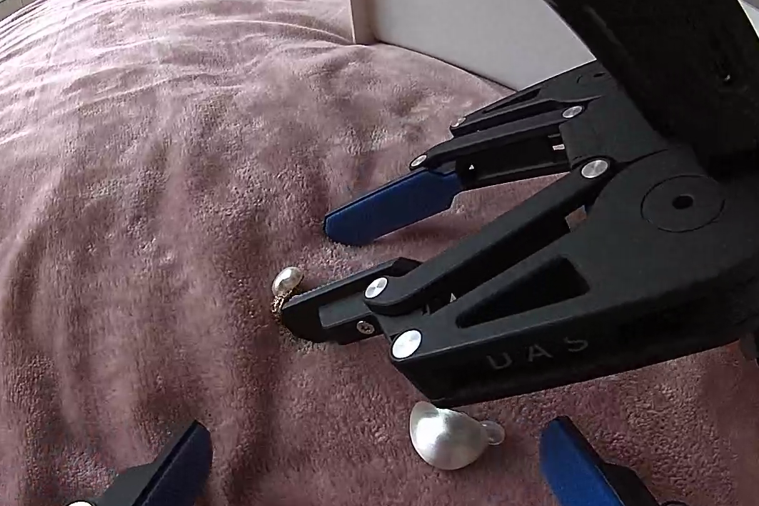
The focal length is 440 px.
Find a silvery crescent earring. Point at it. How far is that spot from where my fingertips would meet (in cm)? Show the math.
Where the fingertips would meet: at (370, 418), depth ≈ 13.1 cm
Silvery crescent earring: at (448, 443), depth ≈ 12.1 cm
Ahead = object depth - fingertip depth = 12.1 - 13.1 = -1.0 cm
Right of the fingertips ≈ 2.2 cm
Down from the fingertips ≈ 0.5 cm
Straight-line distance = sqrt(ahead^2 + right^2 + down^2) = sqrt((-1.0)^2 + 2.2^2 + 0.5^2) = 2.5 cm
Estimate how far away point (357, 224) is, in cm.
16.5
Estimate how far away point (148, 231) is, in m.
0.165
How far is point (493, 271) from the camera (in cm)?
9.3
